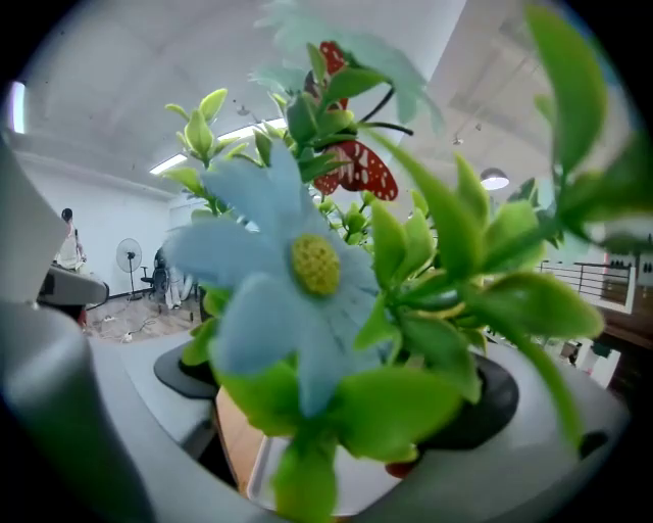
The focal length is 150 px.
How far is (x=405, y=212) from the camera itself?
5.191m

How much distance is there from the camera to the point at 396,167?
5.424 ft

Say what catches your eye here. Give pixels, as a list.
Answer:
- blue flower (296, 275)
- tray (347, 479)

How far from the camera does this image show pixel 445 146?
7.841 ft
